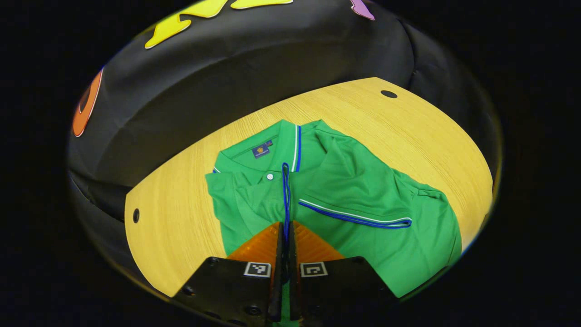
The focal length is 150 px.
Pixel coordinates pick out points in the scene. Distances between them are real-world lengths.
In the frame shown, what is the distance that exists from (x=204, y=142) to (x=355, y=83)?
47.6cm

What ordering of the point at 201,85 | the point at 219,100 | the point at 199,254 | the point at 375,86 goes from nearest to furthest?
the point at 199,254, the point at 201,85, the point at 219,100, the point at 375,86

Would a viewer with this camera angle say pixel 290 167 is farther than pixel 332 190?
Yes

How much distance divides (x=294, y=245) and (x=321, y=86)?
42.1 cm

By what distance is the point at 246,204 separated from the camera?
0.192 m

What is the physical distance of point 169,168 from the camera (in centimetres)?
28.2

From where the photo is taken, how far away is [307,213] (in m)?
0.168

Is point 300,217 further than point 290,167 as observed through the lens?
No

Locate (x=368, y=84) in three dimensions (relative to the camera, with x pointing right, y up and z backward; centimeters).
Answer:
(25.6, 30.1, -34.6)

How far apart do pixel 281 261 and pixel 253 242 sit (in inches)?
1.38

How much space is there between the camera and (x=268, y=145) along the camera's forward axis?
0.254 m

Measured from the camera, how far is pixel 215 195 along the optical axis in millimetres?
211

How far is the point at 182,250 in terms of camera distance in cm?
15.4

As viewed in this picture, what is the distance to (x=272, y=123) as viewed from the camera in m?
0.297

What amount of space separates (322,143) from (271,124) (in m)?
0.134

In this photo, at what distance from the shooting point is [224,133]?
313 mm

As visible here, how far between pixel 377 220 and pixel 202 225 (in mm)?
246

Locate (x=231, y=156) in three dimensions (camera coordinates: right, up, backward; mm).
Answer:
(-107, 22, -252)

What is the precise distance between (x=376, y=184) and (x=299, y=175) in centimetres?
10.5

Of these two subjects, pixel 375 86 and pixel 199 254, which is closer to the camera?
pixel 199 254

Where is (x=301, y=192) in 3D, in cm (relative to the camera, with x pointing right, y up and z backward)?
(1.5, -3.9, -18.4)

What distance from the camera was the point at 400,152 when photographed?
18.8cm

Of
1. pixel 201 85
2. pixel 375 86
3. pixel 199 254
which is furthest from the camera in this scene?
pixel 375 86
